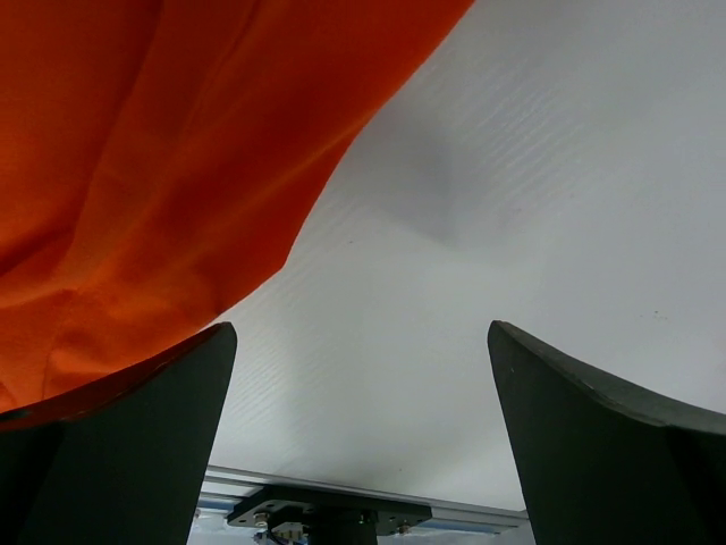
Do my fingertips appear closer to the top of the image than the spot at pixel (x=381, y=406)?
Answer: Yes.
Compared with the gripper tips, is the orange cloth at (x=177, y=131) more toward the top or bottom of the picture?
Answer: The orange cloth at (x=177, y=131) is closer to the top edge than the gripper tips.
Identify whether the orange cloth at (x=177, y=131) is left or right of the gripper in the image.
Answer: It's left for the orange cloth.
